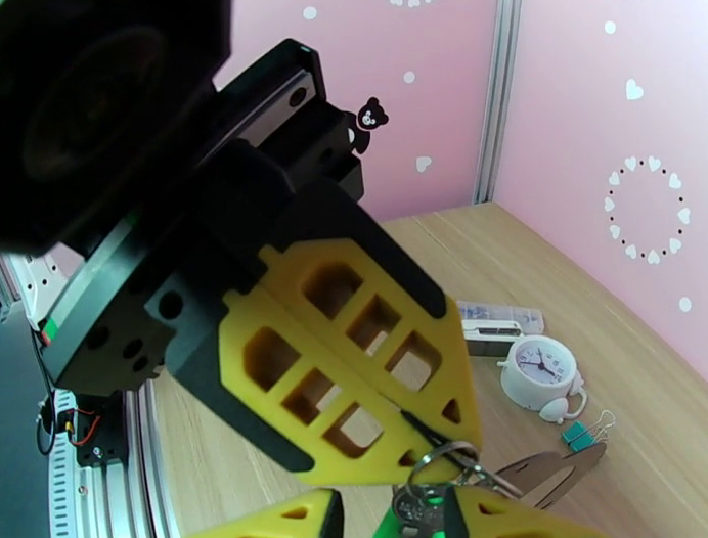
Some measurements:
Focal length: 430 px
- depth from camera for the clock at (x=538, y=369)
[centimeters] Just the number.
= 45.9
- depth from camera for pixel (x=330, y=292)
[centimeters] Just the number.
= 9.0
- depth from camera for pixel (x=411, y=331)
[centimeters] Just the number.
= 8.7
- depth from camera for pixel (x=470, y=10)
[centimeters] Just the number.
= 69.4
